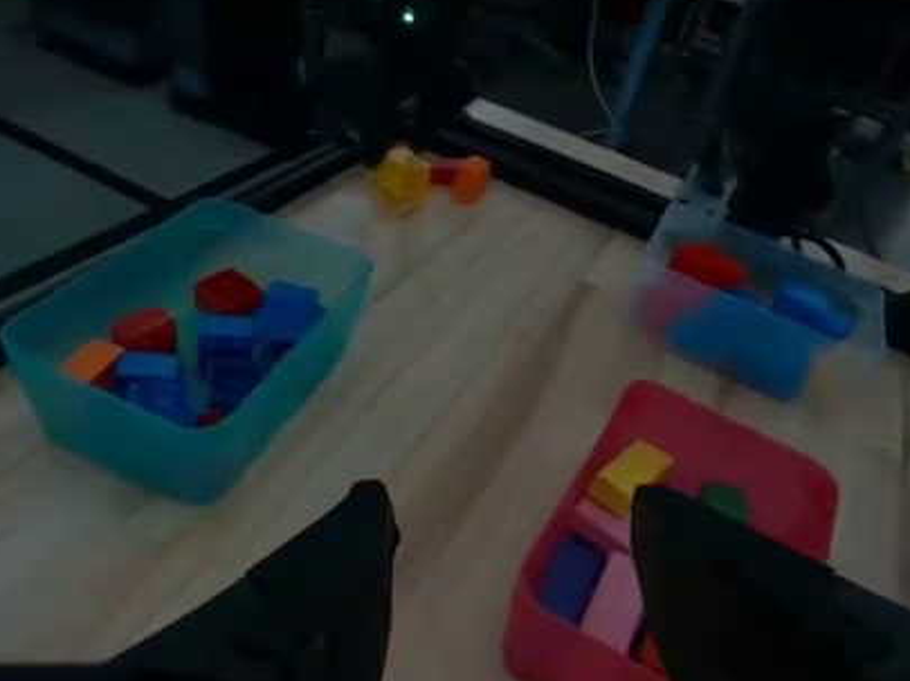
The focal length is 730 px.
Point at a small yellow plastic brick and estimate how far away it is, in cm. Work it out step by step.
Pixel: (401, 174)
Endpoints: (402, 147), (402, 210)
Apparent size = 210 - 147 = 63 px
True size ~ 5.9 cm
Distance = focal length * true size / apparent size = 730 * 5.9 / 63 = 68.4 cm
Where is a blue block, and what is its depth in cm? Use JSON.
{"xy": [576, 560], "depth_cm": 37.8}
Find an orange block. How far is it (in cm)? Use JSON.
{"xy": [93, 353], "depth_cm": 39.6}
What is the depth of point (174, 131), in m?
2.461
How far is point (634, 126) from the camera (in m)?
3.089
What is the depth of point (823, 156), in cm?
61.8
